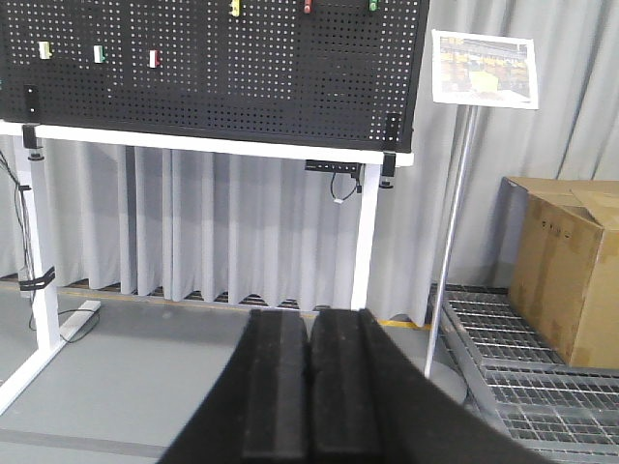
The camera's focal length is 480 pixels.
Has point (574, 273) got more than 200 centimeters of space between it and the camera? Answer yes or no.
no
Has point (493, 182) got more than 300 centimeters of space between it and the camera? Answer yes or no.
no
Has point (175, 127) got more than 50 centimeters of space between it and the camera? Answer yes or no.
yes
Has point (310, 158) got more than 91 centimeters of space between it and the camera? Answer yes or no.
yes
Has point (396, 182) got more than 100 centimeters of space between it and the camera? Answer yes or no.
yes
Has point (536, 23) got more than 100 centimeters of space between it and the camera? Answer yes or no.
yes
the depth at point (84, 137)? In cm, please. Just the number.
117
